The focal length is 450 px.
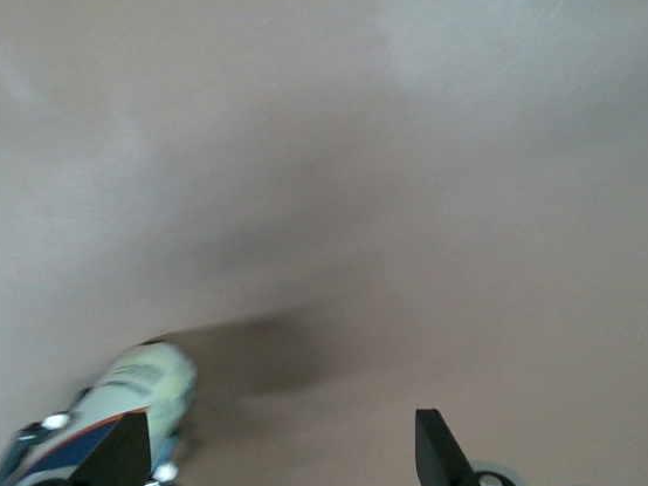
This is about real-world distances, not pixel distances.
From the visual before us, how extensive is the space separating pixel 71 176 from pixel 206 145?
12.2cm

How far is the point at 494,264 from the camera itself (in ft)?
1.171

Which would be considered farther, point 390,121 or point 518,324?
point 518,324

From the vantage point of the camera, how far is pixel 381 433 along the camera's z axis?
424 mm

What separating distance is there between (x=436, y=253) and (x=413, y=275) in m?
0.026

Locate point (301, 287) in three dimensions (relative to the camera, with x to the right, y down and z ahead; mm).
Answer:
(-19, 38, 381)

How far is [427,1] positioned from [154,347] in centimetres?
35.7

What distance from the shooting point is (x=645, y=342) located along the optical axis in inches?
14.40

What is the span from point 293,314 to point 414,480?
0.697 ft

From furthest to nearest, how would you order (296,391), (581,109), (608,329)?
1. (296,391)
2. (608,329)
3. (581,109)

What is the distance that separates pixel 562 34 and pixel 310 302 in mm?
264

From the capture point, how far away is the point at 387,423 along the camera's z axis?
16.51 inches

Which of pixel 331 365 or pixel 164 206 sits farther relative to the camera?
pixel 331 365

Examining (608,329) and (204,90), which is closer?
(204,90)

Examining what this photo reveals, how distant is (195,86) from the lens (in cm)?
33.6

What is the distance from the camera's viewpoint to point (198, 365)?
42.0 centimetres

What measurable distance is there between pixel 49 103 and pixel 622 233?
0.450 m

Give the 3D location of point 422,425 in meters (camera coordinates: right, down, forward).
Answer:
(0.030, 0.056, 0.137)

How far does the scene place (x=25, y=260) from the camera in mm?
403

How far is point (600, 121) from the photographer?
31.4cm

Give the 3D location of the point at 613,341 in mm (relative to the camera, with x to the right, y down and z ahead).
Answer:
(235, 80, 368)

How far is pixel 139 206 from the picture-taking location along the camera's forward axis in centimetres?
37.3

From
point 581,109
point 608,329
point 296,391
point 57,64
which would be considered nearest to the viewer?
point 581,109
